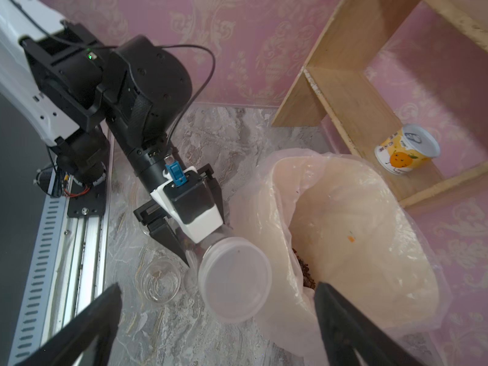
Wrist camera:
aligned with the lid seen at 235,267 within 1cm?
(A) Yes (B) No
(B) No
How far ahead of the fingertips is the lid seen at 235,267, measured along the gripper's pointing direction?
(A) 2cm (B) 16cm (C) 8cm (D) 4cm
(D) 4cm
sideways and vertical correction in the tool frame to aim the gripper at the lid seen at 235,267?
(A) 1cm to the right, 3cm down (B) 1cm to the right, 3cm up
(A) 1cm to the right, 3cm down
